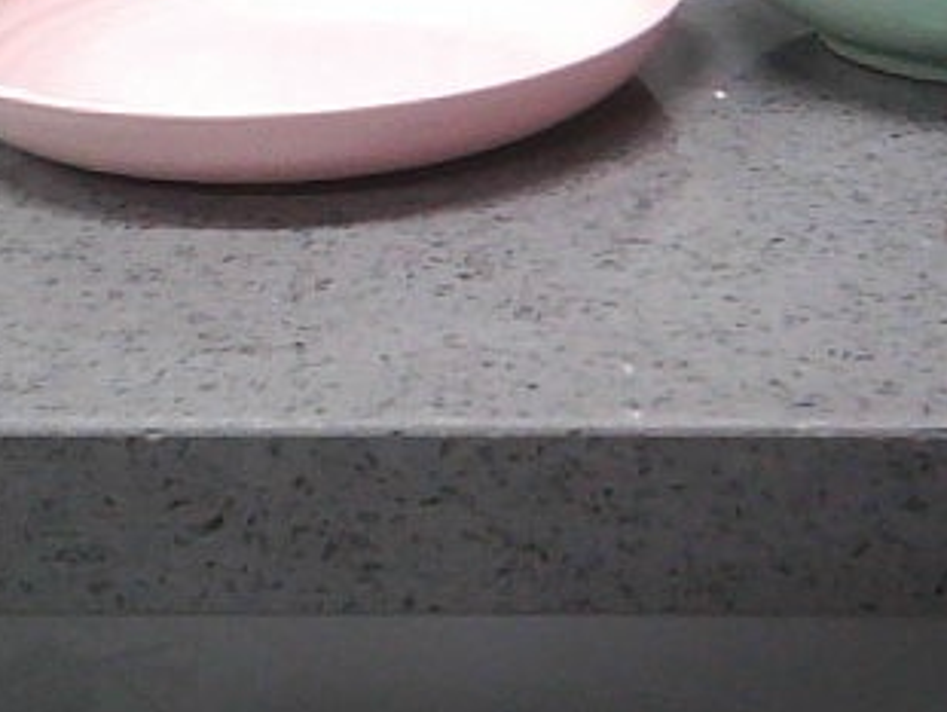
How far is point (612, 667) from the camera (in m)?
0.295
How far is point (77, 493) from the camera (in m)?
0.257
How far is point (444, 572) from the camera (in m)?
0.262
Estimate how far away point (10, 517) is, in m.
0.259
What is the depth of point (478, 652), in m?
0.294
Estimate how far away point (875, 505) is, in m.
0.256
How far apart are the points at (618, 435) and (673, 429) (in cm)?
0.9
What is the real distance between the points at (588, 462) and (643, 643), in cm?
5.8
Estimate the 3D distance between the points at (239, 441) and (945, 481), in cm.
11.9
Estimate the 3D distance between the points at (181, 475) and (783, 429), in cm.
10.2
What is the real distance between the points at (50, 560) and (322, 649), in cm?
5.6
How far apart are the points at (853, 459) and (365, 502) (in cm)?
8.4
